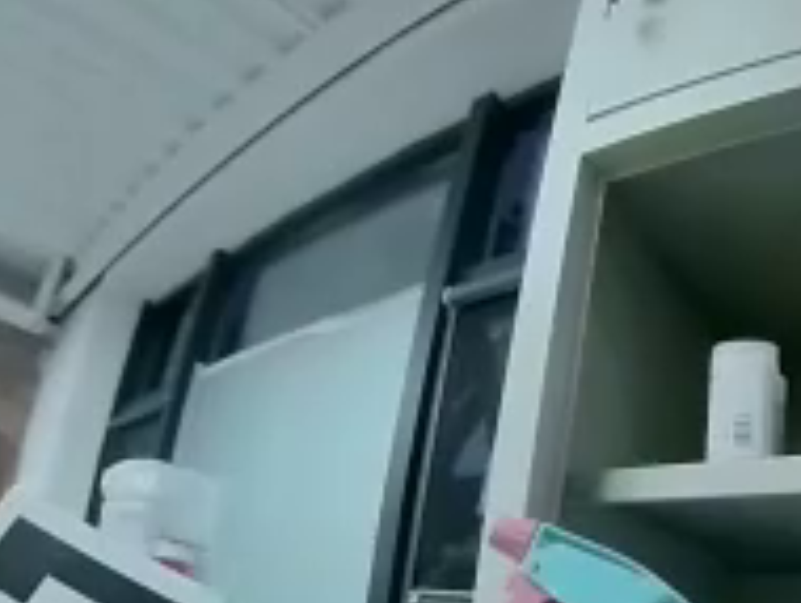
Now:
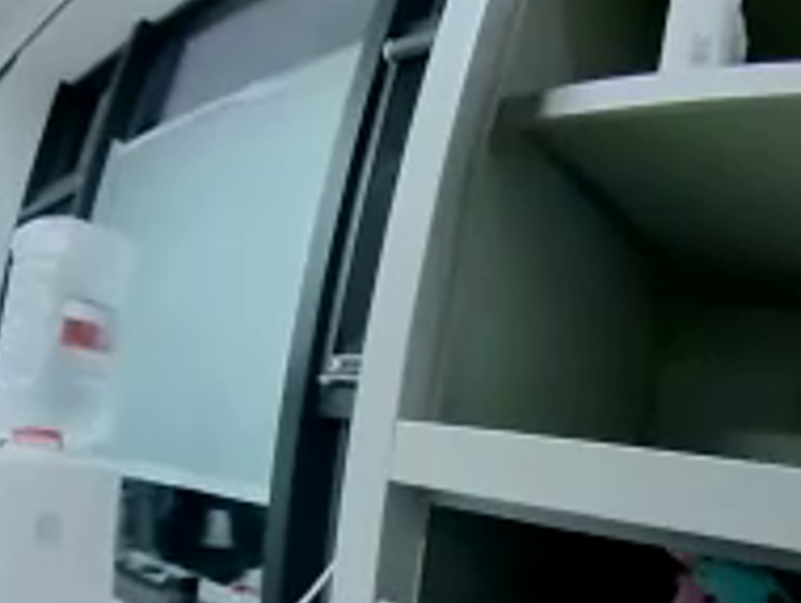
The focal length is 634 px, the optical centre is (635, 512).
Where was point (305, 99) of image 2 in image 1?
[374, 336]
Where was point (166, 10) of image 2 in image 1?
[240, 241]
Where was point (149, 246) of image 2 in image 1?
[235, 477]
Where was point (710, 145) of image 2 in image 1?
[762, 512]
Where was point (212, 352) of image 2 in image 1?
[296, 575]
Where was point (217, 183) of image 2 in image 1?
[296, 412]
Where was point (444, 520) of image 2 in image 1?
out of view
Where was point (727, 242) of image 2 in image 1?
[785, 545]
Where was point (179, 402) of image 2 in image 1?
out of view
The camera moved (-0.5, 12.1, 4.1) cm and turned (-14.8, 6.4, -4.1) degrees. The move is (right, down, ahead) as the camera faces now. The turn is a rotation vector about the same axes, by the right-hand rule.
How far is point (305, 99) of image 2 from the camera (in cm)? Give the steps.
In image 1: (374, 336)
Lens distortion: too large to triangulate
Depth by eye ≈ 147.2 cm
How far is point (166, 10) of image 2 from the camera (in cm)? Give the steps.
In image 1: (240, 241)
Lens distortion: too large to triangulate
Depth by eye ≈ 185.4 cm
